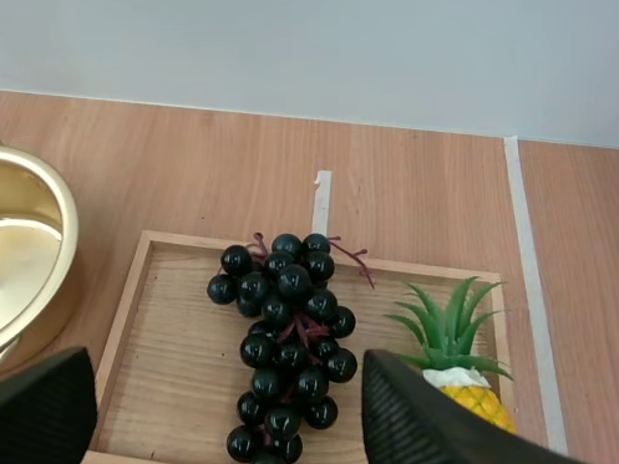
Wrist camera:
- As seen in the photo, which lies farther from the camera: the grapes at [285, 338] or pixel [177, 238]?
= pixel [177, 238]
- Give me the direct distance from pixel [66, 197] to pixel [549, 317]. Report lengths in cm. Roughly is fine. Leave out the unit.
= 35
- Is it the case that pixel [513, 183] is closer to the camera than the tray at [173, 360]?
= no
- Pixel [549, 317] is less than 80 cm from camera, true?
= yes
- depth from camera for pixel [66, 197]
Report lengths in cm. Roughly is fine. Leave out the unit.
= 30
